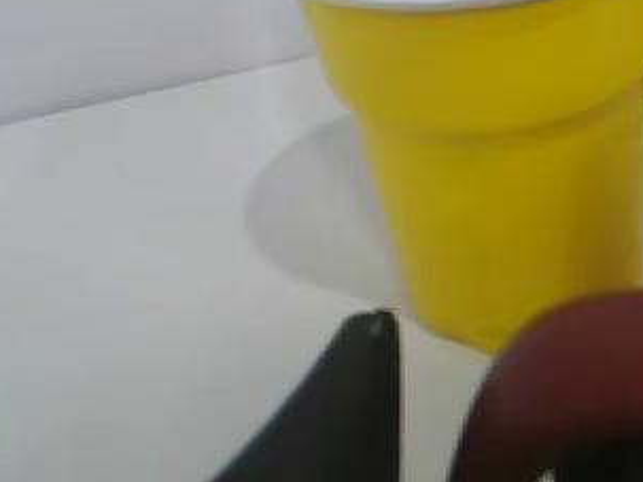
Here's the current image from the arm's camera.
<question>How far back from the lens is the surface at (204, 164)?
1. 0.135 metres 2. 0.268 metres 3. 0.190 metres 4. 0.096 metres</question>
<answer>2.</answer>
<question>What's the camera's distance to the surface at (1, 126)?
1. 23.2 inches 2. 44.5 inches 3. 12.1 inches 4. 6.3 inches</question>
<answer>3.</answer>
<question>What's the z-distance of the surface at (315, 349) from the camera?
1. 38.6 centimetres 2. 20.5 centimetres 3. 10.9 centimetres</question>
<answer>2.</answer>
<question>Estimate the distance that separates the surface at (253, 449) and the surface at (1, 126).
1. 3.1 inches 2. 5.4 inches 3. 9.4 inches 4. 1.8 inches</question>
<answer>3.</answer>
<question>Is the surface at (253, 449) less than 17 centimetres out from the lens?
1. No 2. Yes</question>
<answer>2.</answer>
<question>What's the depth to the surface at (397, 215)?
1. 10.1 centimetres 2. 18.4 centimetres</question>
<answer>2.</answer>
